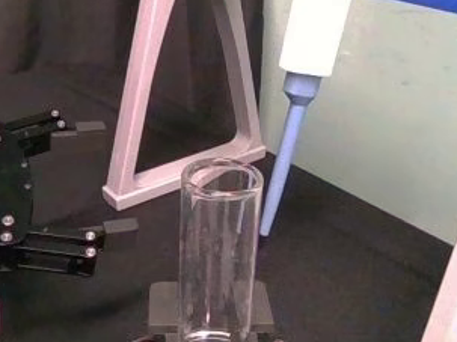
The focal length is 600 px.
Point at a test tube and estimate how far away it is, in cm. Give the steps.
Position in the image: (217, 205)
Edge pixels: (180, 288), (252, 290)
Apparent size = sqrt((252 - 180)**2 + (290 - 288)**2) = 72 px
Real size ~ 1.7 cm
Depth = focal length * real size / apparent size = 600 * 1.7 / 72 = 14.2 cm
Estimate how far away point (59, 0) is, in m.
0.769
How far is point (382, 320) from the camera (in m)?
0.382
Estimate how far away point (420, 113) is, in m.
0.786
